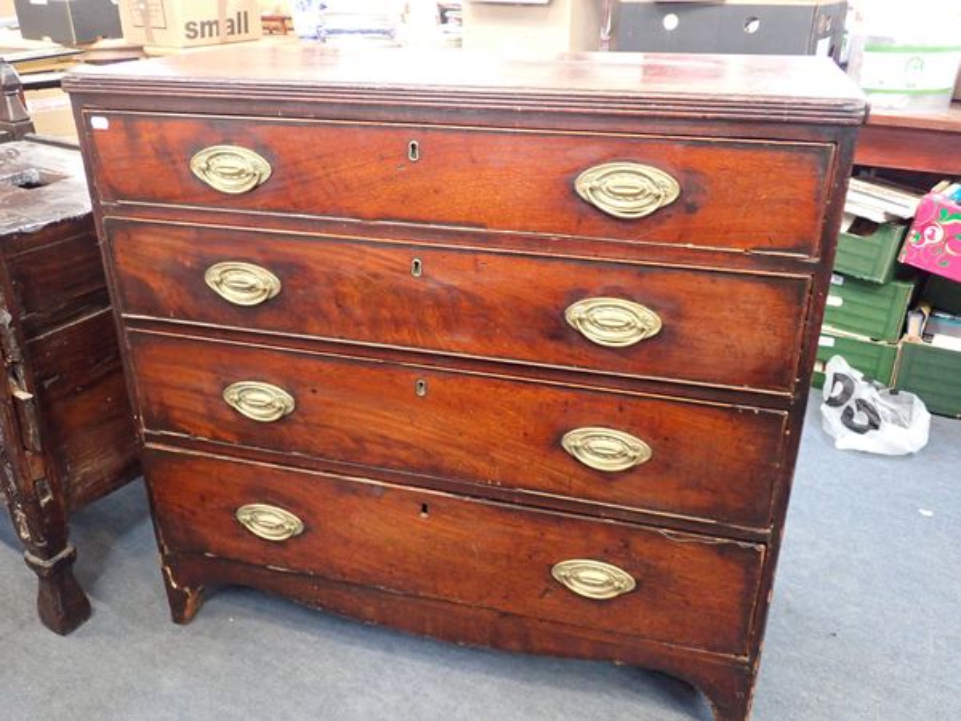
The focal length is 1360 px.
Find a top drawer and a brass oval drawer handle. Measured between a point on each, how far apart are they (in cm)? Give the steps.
Top drawer: pixel (476, 177), depth ≈ 152.6 cm
Brass oval drawer handle: pixel (627, 189), depth ≈ 148.7 cm
Gap in the image plane ≈ 16.6 cm
Depth gap = 152.6 - 148.7 = 3.9 cm
Total distance = √(gap in the image plane² + depth gap²) = √(16.6² + 3.9²) = 17.1 cm
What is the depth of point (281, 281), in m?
1.63
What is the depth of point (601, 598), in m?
1.69
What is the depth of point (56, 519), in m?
1.84
